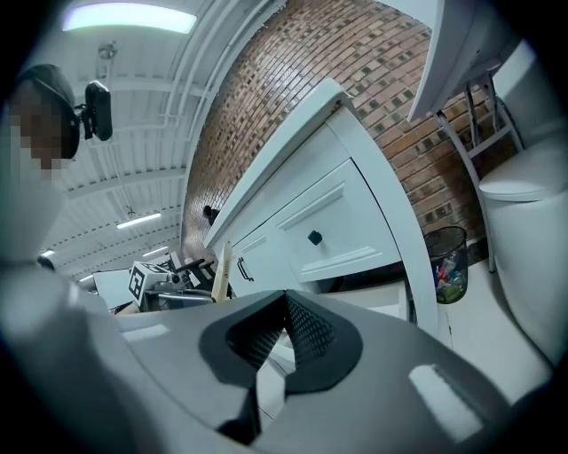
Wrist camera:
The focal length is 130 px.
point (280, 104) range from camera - 72.9cm
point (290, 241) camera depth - 37.2cm
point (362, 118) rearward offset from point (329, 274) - 18.2cm
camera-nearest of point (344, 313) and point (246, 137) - point (344, 313)
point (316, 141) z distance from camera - 24.6cm
